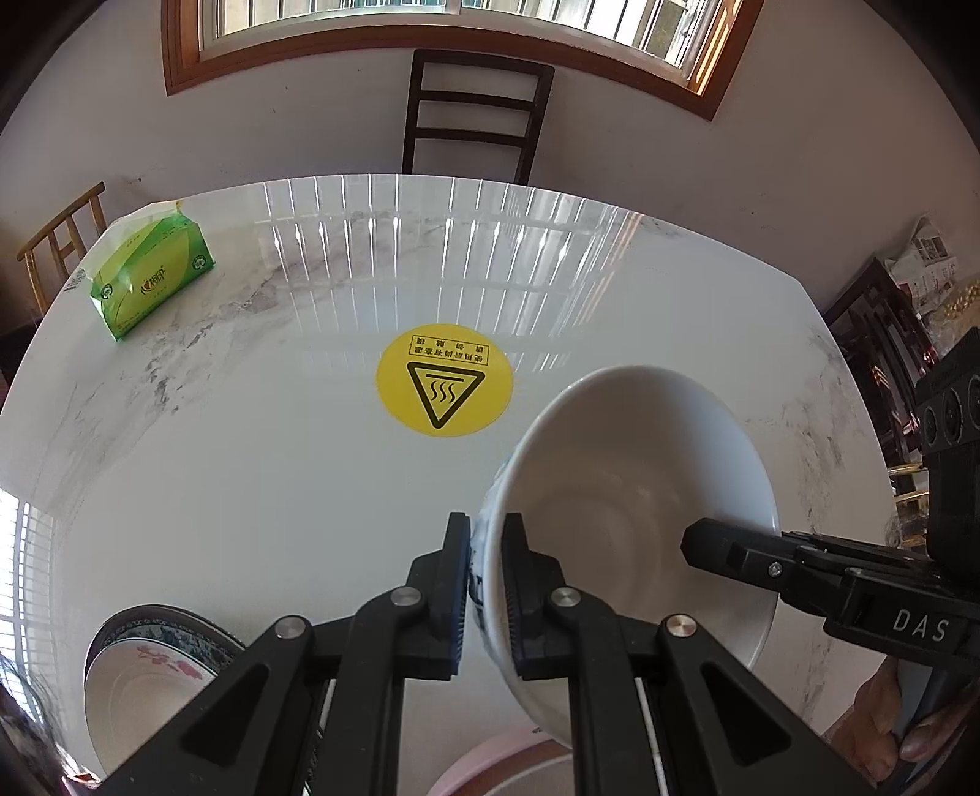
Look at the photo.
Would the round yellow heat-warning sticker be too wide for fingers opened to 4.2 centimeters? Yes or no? Yes
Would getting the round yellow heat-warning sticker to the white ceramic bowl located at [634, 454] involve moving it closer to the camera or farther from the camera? closer
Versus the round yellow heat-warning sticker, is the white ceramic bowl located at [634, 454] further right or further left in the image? right
